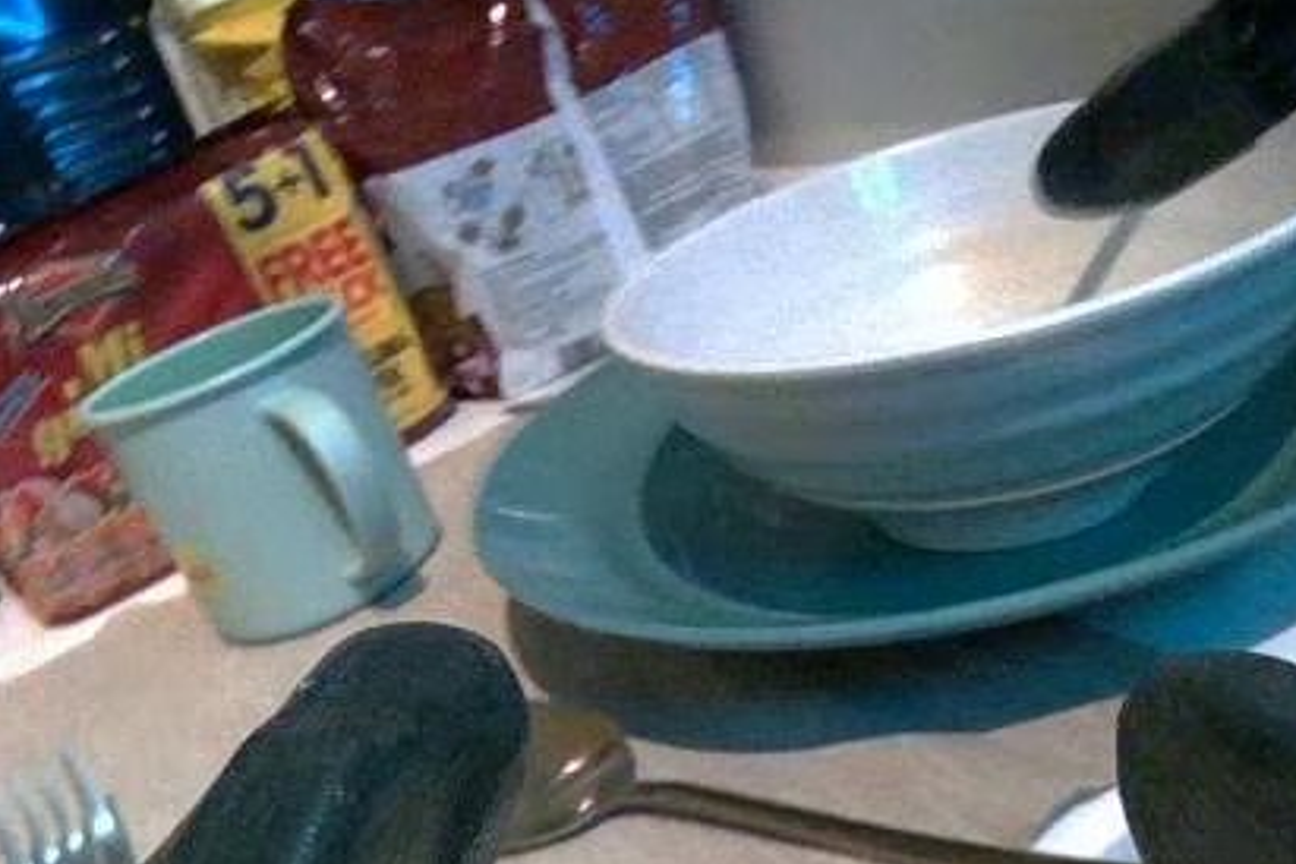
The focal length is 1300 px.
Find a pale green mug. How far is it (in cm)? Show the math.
Position in the image: (253, 449)
Endpoints: (160, 526), (389, 419)
Size in the image = √((389 − 160)² + (526 − 419)²) = 253 px
Actual size ≈ 7.0 cm
Depth = focal length × actual size / size in the image = 1300 × 7.0 / 253 = 36.0 cm
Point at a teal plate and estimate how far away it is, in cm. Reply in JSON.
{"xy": [619, 528], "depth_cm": 31.3}
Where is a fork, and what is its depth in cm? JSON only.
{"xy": [52, 821], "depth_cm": 31.5}
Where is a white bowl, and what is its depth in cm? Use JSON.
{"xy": [859, 364], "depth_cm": 20.6}
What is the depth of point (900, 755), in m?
0.236
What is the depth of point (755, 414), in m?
0.230
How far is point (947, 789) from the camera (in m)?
0.224
